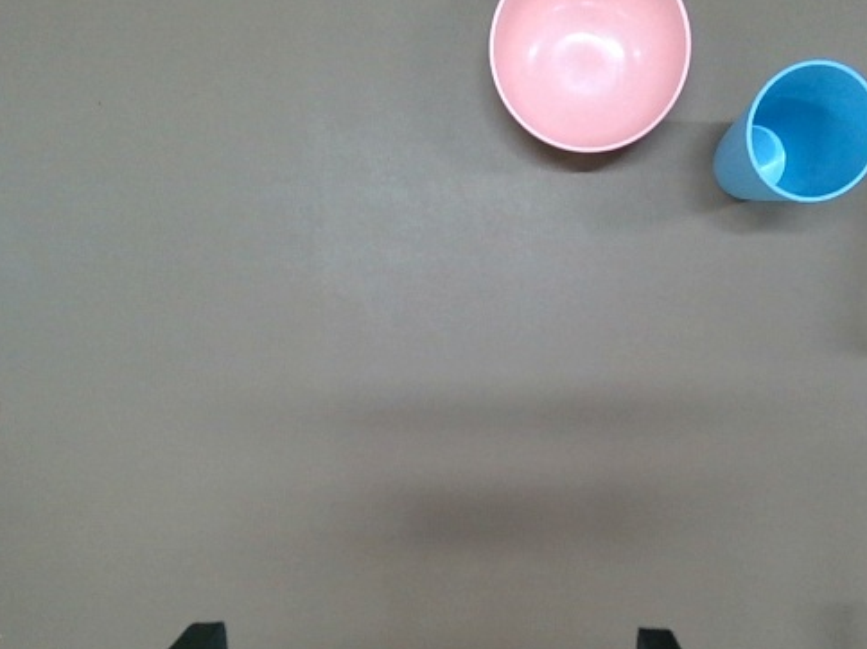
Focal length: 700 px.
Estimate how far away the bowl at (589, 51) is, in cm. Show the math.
Physical size: about 13.4 cm
Opposite edges: (490, 54), (690, 54)
Size in the image = 690 - 490 = 200 px
Depth = focal length * physical size / size in the image = 700 * 13.4 / 200 = 46.9 cm
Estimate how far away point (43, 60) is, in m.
0.51
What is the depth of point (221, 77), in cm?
51.4
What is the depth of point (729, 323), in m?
0.54
